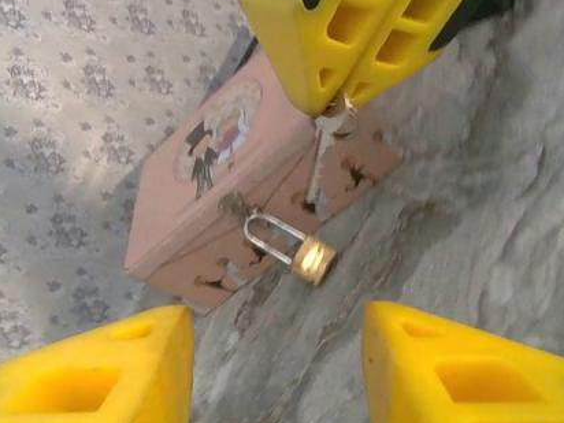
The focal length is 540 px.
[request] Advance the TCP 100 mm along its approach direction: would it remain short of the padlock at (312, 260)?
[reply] yes
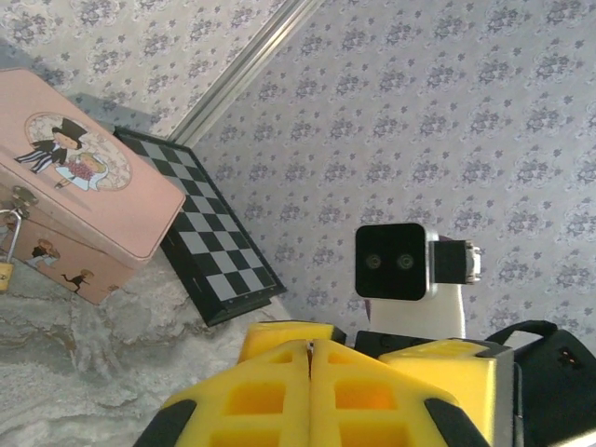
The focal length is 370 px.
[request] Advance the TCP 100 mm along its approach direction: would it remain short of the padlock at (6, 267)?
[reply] yes
